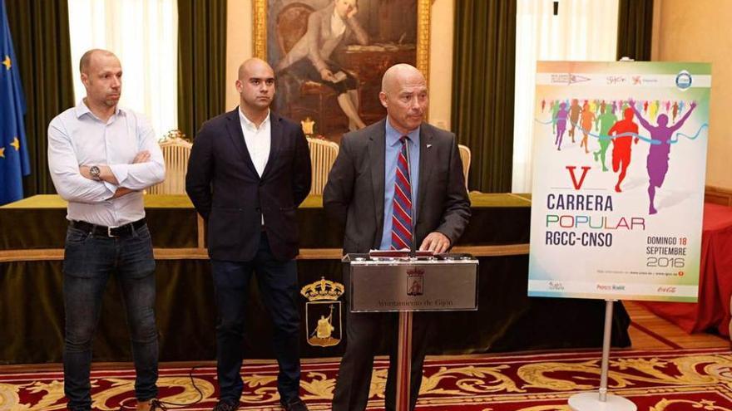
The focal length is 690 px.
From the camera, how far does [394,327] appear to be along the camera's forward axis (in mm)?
2545

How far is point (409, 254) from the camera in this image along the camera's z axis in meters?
2.02

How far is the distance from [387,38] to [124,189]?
4.40 metres

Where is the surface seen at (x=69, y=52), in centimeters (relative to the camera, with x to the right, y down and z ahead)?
(-272, -140, 631)

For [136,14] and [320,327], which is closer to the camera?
[320,327]

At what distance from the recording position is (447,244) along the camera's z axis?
8.33 feet

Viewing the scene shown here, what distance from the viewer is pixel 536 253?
10.9ft

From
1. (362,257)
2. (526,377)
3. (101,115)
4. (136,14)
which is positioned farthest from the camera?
(136,14)

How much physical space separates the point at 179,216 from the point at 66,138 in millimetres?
1059

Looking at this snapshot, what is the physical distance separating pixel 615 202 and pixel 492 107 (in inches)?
153

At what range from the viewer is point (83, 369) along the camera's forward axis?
2939 millimetres

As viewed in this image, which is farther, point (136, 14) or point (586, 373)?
point (136, 14)

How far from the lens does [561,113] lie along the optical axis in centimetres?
327

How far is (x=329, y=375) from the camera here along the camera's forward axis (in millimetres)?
3744

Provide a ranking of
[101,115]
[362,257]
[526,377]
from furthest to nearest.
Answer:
[526,377] > [101,115] > [362,257]

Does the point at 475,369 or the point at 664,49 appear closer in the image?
the point at 475,369

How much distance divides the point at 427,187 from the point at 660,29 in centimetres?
558

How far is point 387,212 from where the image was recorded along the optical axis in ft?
8.82

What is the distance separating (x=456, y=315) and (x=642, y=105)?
1.60 meters

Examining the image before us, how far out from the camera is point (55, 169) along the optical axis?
276 centimetres

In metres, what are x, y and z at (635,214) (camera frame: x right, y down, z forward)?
(1.28, 0.04, 3.26)

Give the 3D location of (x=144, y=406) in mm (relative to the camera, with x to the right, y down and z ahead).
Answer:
(-1005, 912, 3117)

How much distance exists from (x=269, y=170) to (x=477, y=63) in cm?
435
